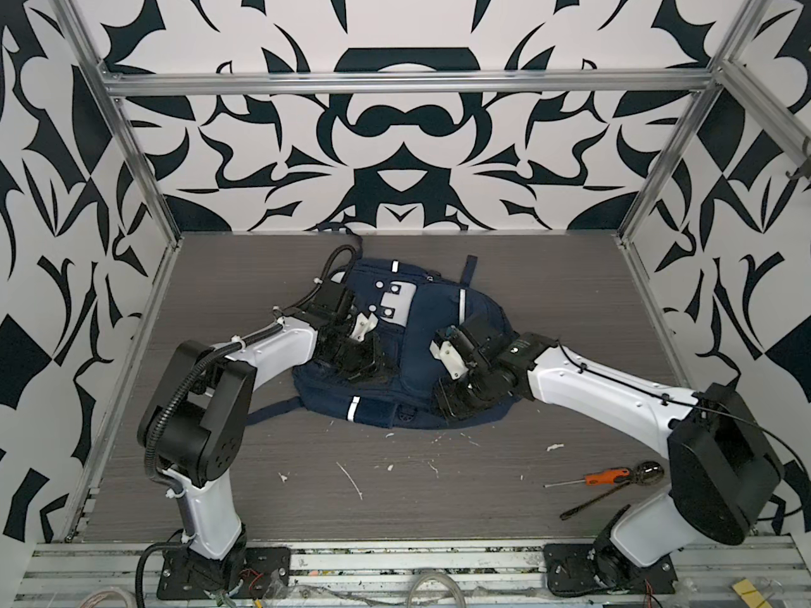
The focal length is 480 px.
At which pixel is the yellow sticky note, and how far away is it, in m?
(753, 598), 0.721 m
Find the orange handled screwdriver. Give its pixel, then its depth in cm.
(596, 479), 83.6 cm
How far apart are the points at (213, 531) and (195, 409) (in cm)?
20.0
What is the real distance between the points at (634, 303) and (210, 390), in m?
0.979
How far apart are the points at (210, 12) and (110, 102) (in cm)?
29.0
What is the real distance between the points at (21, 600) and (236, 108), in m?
0.943
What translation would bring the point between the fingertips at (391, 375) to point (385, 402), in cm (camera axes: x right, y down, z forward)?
-1.2, 5.0, -1.3
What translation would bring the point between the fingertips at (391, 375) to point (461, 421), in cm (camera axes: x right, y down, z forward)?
12.6, 7.7, -3.9
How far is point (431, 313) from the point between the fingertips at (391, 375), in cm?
15.5
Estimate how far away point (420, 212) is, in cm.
125.0
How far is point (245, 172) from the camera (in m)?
1.149
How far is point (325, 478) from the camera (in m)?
0.857
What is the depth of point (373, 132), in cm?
108.4
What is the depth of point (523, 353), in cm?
63.1
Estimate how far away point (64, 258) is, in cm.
87.2
